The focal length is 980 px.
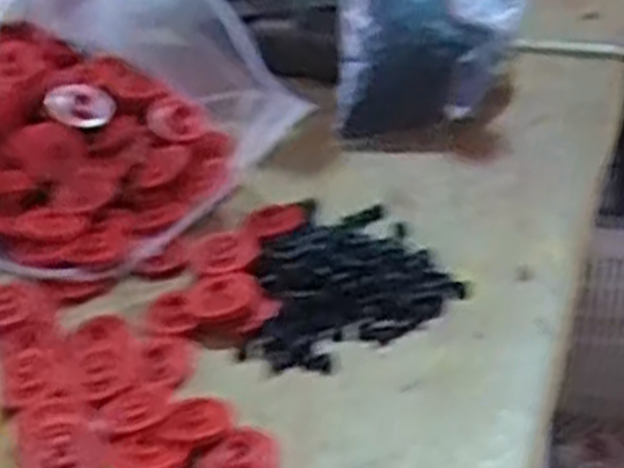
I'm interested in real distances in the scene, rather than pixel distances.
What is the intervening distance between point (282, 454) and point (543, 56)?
0.40m

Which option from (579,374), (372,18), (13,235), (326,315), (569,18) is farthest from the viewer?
(579,374)

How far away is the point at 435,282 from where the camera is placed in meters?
0.49

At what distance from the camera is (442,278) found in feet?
1.61

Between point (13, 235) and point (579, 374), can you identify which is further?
point (579, 374)

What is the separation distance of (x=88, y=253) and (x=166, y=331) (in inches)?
2.80

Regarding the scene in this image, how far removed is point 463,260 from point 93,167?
0.686 ft

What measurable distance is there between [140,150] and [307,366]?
0.19 m

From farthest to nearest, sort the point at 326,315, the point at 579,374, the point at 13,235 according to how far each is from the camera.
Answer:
the point at 579,374 > the point at 13,235 > the point at 326,315

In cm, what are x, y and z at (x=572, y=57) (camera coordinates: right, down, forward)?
(18.5, -12.5, 69.4)

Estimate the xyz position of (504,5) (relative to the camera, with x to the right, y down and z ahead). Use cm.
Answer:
(12.5, -14.8, 64.0)

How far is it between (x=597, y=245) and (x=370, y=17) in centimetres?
71.3

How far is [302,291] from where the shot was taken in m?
0.48

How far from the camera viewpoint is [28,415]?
0.43 metres

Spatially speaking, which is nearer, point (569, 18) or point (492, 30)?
point (492, 30)

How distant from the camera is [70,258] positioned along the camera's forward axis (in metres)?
0.51

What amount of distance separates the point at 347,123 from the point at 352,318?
168 mm

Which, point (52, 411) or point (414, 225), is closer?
point (52, 411)

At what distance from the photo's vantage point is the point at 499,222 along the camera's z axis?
0.53 meters

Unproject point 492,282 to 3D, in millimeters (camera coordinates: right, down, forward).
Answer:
(91, 24, 488)

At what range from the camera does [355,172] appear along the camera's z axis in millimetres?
578

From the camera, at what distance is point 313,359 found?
45.4cm

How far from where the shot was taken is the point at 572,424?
1.35m
